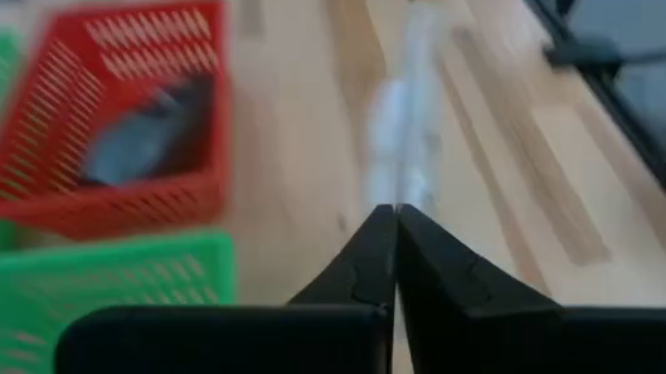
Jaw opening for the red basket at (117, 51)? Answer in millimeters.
Looks like 113 mm.
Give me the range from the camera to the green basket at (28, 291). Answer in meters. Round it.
Close to 0.17 m.
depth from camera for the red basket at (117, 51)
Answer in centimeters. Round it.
The red basket at (117, 51) sits about 28 cm away.
